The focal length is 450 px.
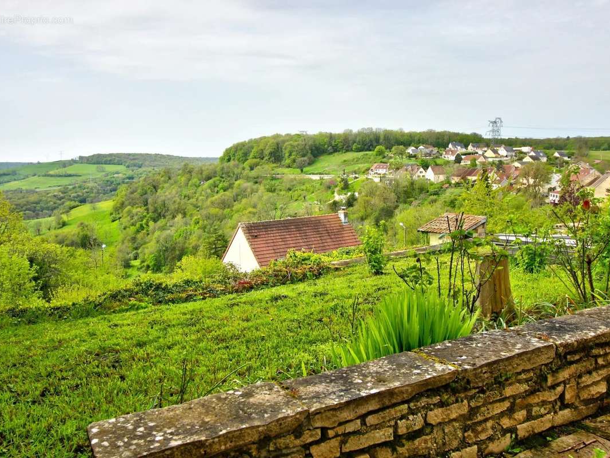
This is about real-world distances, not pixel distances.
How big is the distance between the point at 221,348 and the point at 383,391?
3.62 meters

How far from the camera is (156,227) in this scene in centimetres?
6980

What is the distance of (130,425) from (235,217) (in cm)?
6152

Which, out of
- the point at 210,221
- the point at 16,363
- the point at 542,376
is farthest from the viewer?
the point at 210,221

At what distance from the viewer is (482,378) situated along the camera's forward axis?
86.9 inches

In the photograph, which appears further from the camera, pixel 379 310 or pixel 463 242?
pixel 463 242

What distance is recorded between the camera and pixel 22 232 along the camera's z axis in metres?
29.0

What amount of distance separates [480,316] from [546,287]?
3148mm

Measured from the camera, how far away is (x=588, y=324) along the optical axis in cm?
272

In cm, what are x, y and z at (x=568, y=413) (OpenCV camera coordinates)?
(148, 104, 246)

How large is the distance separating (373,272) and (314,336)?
20.5 ft

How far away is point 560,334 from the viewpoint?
2.56 metres

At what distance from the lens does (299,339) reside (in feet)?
17.6

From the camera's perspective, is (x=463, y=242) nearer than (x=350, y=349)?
No

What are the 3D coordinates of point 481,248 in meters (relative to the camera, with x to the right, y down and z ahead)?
(3.85, 0.43, 9.61)

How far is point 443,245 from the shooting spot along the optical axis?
3989mm

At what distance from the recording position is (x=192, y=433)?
1681 mm

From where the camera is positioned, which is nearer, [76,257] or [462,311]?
[462,311]

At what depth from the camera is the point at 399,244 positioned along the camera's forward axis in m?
35.4

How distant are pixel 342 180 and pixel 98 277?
52.0 m

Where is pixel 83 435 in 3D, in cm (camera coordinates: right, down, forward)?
(-154, 144, 314)

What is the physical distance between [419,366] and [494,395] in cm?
43

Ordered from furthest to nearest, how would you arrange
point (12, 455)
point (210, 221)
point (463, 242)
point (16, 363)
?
1. point (210, 221)
2. point (16, 363)
3. point (463, 242)
4. point (12, 455)
